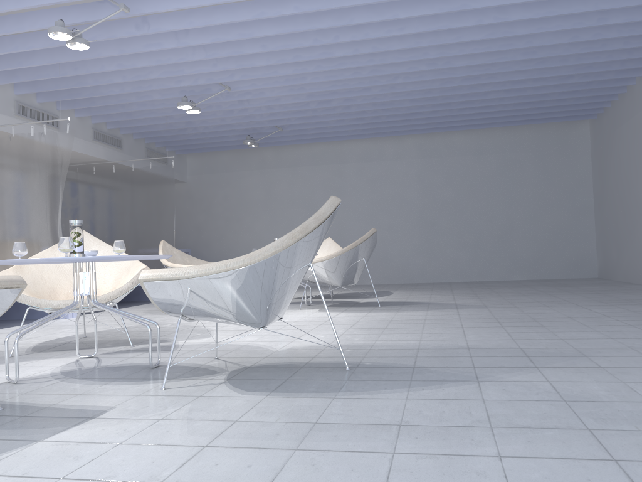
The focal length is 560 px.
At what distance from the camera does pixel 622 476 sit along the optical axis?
1179 millimetres

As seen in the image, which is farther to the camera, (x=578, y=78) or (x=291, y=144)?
(x=291, y=144)

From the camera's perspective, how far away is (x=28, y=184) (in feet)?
18.4

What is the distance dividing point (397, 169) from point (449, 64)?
3735mm

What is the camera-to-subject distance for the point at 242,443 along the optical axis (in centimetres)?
149

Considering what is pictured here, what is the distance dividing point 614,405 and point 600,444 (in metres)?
0.39

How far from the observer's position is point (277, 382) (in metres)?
2.21

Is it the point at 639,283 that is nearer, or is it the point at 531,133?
the point at 639,283

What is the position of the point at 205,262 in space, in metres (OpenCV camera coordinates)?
(-1.33, 0.25, 6.39)

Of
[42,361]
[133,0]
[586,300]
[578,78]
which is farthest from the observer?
[578,78]

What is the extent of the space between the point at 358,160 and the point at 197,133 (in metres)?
2.78

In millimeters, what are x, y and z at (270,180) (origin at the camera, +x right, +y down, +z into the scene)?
(-913, -1094, 10056)

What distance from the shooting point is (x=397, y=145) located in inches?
377

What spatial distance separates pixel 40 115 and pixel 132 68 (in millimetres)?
1793

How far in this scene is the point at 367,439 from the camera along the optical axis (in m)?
1.48

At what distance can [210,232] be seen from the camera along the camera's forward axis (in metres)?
10.3

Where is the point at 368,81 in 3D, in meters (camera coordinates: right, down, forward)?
(0.55, -1.85, 6.43)

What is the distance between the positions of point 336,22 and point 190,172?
624 centimetres

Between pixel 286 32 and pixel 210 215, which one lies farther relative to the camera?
pixel 210 215

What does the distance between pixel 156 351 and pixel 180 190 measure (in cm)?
766

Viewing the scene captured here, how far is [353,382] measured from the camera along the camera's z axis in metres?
2.16

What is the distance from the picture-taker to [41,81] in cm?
615

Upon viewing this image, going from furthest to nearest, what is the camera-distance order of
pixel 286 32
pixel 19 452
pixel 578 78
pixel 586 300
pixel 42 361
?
pixel 578 78
pixel 586 300
pixel 286 32
pixel 42 361
pixel 19 452
